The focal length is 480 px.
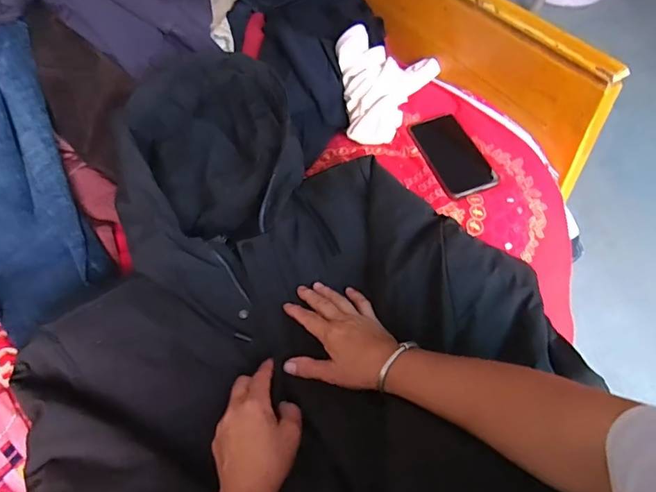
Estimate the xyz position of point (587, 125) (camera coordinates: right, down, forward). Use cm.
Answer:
(32.3, -15.0, 58.7)

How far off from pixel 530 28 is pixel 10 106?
697mm

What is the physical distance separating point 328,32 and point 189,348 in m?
0.579

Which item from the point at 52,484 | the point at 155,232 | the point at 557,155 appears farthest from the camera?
the point at 557,155

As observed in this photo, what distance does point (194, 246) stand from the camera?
0.579 metres

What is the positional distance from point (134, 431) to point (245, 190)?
12.88 inches

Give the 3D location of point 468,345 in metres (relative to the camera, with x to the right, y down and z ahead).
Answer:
(0.141, 0.101, 0.477)

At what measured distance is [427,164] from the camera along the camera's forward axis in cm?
68.6

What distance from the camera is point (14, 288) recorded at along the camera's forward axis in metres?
0.639

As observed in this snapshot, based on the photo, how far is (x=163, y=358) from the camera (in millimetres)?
511

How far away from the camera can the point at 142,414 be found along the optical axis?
472mm

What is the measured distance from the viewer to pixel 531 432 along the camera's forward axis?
1.193 ft

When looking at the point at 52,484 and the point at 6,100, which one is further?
the point at 6,100

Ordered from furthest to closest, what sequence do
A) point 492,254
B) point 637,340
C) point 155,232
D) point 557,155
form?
point 637,340 > point 557,155 > point 155,232 > point 492,254

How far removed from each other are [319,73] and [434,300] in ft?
1.466

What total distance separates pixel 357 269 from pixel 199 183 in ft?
0.817

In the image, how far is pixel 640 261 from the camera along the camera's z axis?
1430 mm

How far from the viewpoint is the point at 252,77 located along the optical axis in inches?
27.23

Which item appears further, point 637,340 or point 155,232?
point 637,340

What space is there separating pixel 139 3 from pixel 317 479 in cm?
69.5

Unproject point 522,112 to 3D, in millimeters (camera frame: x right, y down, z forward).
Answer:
(276, -189, 670)

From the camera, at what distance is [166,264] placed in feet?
1.856
